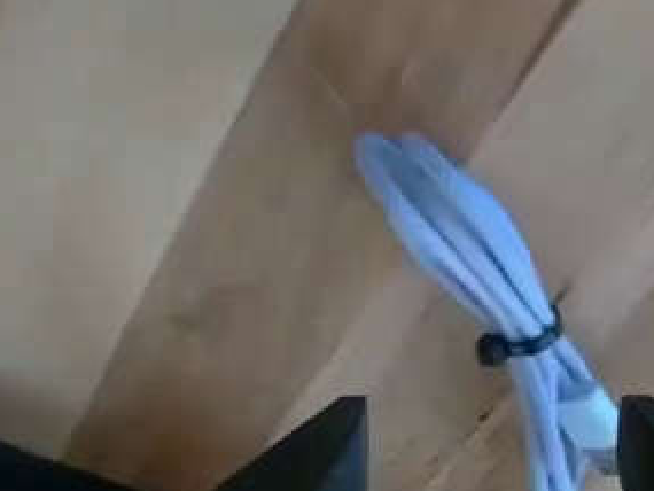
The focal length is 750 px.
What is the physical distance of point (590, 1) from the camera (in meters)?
0.134

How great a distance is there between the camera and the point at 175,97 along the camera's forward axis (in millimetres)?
149

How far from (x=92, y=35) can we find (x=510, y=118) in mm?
79

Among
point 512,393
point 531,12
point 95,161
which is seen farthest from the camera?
point 512,393

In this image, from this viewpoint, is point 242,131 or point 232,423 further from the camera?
point 232,423

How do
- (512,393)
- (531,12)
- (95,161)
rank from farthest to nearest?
(512,393)
(95,161)
(531,12)

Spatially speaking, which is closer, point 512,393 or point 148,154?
point 148,154

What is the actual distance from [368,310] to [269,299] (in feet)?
0.073

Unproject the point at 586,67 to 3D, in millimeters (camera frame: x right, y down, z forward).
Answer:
(50, -34, 140)

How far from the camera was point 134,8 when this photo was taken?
14.1 cm

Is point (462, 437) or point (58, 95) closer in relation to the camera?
point (58, 95)

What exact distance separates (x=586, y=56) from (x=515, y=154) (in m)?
0.023

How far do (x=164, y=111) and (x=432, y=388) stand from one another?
87 mm

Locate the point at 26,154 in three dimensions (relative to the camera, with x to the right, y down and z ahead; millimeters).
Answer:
(-58, -17, 156)

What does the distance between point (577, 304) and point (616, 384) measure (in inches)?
1.09

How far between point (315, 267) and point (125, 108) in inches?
1.93

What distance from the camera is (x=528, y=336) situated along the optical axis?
0.478ft

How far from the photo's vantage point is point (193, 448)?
192 millimetres

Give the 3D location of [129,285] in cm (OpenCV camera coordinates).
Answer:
(-4.2, 0.9, 16.9)

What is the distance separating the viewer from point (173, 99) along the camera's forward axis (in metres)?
0.149

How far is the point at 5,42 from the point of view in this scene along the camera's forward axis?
146mm

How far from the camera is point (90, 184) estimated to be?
15.9 cm

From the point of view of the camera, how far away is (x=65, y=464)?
0.196m
